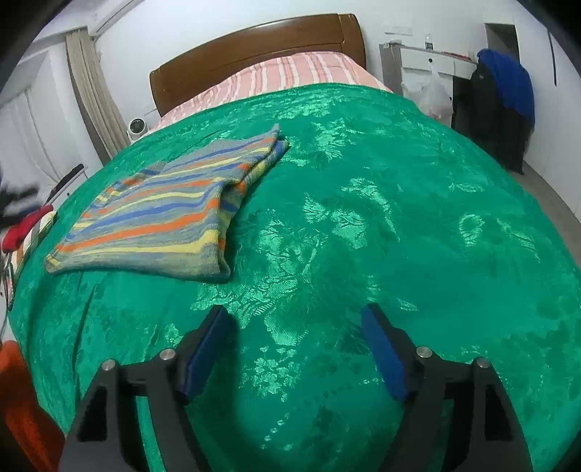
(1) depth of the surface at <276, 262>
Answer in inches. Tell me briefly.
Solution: The range from the camera to the surface at <276, 262> is 5.5 in.
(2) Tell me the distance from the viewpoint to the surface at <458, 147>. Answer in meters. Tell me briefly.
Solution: The surface at <458, 147> sits 0.215 m from the camera.
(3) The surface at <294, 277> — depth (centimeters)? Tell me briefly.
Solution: Relative to the camera, the surface at <294, 277> sits at a depth of 12.8 cm.
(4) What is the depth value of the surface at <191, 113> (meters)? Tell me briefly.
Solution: The surface at <191, 113> lies at roughly 1.229 m from the camera.
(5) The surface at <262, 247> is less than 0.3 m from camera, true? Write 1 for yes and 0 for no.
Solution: 1
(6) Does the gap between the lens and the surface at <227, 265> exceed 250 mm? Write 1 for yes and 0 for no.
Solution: 0
